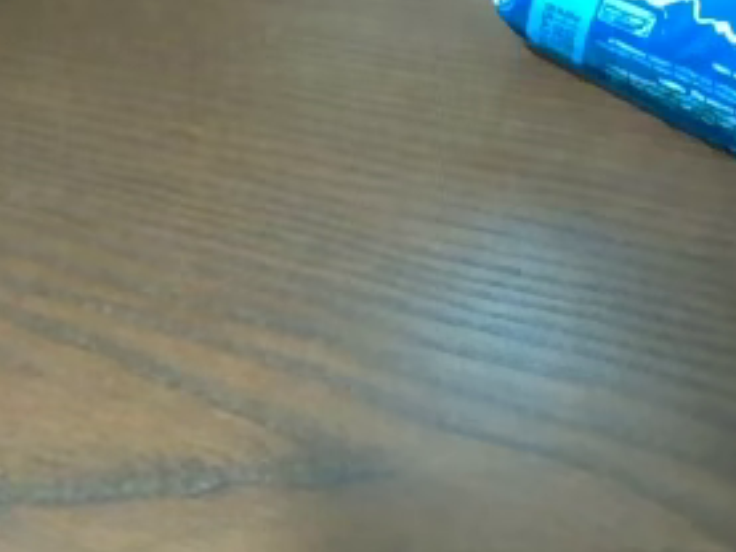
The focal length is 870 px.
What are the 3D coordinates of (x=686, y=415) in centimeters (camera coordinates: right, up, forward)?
(7.3, -3.2, 19.8)

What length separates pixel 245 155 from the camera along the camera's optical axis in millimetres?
243

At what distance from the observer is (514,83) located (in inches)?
10.05

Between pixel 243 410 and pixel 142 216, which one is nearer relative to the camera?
pixel 243 410

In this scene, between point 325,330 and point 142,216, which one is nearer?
point 325,330

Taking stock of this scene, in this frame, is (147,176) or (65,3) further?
(65,3)

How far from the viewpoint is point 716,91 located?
0.22m

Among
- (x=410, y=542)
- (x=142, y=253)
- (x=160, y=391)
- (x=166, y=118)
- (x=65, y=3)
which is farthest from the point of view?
(x=65, y=3)

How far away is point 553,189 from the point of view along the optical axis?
23.4 cm

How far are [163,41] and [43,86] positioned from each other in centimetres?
3.9

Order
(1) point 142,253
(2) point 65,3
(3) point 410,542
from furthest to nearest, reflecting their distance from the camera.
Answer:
(2) point 65,3, (1) point 142,253, (3) point 410,542

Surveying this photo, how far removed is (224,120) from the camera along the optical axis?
25.1 centimetres

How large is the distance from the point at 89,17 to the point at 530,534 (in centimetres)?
20.6

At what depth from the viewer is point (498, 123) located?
24.7cm

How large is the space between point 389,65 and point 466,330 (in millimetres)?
92

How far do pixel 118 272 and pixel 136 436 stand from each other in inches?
1.86

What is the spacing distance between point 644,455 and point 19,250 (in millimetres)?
165

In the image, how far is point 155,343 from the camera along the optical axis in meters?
0.21

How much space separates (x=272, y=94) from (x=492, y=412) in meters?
0.12

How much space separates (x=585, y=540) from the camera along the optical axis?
0.600 ft

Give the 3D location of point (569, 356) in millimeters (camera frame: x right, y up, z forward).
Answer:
(48, -20, 207)

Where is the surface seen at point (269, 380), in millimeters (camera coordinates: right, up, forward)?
(-24, -25, 205)

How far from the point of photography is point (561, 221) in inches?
8.99
